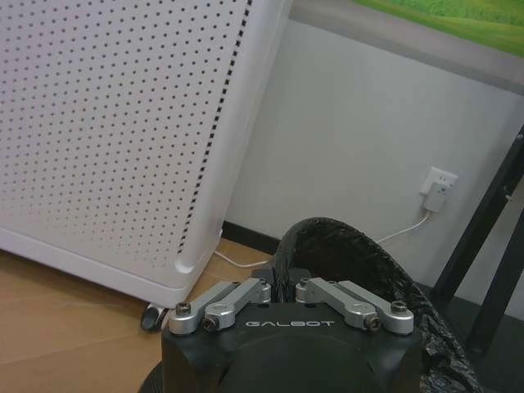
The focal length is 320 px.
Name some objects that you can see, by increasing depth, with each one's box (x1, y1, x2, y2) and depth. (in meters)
1. white perforated metal cabinet: [0, 0, 291, 307], 0.493 m
2. black metal frame: [430, 126, 524, 355], 0.807 m
3. white power adapter: [423, 182, 451, 212], 0.913 m
4. white wall socket: [420, 166, 458, 196], 0.928 m

